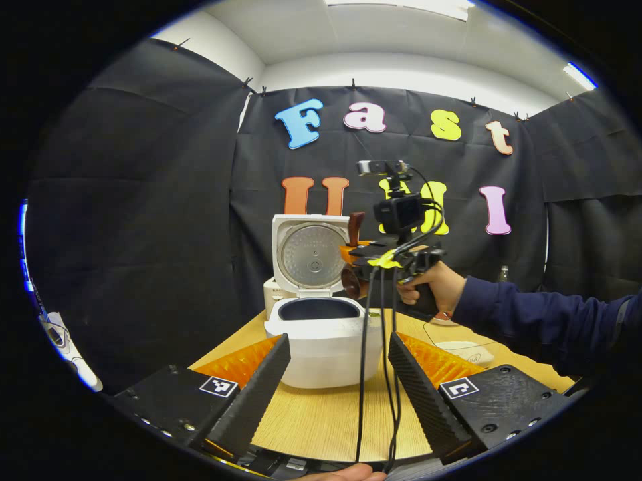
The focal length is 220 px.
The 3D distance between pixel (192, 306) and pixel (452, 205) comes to 48.4 inches.
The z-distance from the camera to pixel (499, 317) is 8.6 inches.
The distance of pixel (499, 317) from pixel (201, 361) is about 23.1 inches.
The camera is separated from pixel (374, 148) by 35.7 inches.
